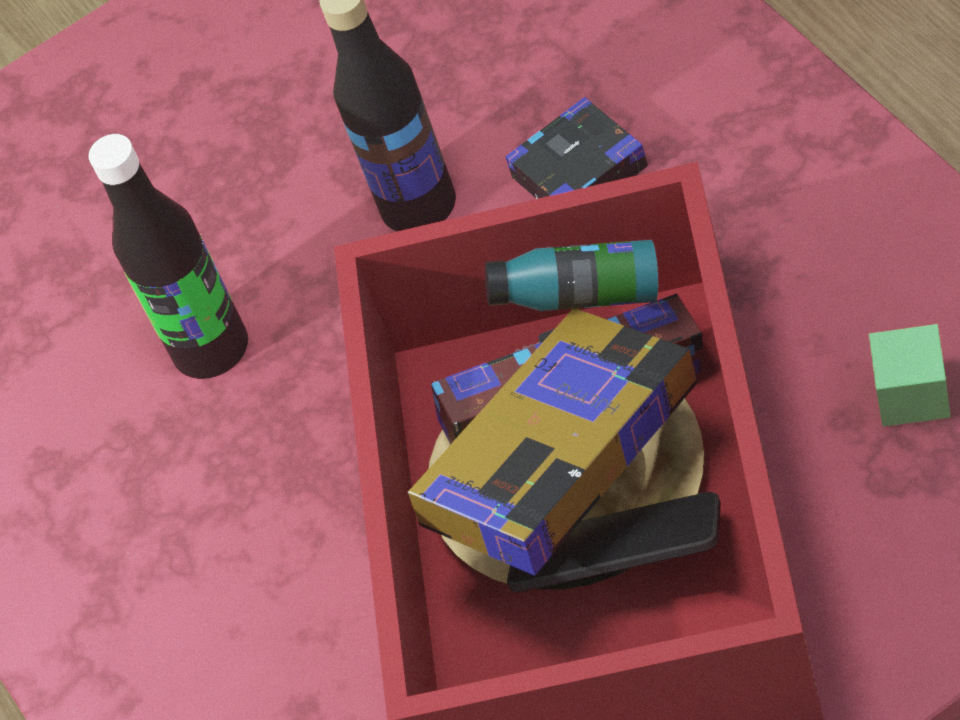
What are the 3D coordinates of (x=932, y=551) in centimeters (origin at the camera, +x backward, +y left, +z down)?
(-176.4, -29.9, 12.7)

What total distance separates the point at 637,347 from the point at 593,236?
4.88 inches

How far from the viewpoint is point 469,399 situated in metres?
1.819

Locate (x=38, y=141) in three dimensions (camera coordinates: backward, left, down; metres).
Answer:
(-2.155, 0.356, -0.176)

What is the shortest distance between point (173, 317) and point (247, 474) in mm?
125

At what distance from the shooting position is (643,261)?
179.8 centimetres

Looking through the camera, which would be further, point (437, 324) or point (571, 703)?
point (437, 324)

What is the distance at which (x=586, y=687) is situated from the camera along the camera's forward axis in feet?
5.369

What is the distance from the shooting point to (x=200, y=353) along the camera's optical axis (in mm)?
1953

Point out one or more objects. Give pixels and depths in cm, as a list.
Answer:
- bottle (169,266): 187.2 cm

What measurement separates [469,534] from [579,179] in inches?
14.40

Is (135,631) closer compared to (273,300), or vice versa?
(135,631)

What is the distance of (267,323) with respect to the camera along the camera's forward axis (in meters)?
1.996

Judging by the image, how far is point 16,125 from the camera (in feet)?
7.120

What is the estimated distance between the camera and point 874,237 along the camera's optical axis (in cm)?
192.1

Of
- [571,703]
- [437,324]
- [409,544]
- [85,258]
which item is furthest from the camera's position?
[85,258]

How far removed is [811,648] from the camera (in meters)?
1.742

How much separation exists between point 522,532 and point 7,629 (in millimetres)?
424
